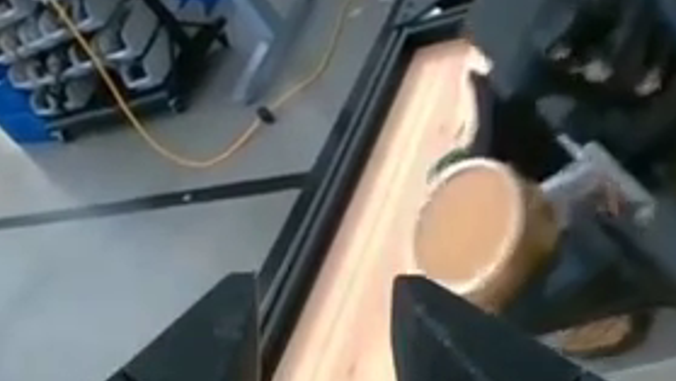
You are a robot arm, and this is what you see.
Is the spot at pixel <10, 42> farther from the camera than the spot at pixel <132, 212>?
Yes
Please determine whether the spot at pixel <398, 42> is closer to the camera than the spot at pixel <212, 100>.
Yes
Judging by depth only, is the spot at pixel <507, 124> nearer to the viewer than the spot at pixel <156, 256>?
Yes
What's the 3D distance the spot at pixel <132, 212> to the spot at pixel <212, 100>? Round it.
0.6 meters
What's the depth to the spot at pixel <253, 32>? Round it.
3.3 meters
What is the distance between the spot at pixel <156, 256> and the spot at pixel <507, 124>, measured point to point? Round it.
2.3 meters
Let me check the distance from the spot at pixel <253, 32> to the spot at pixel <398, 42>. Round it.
2.6 meters
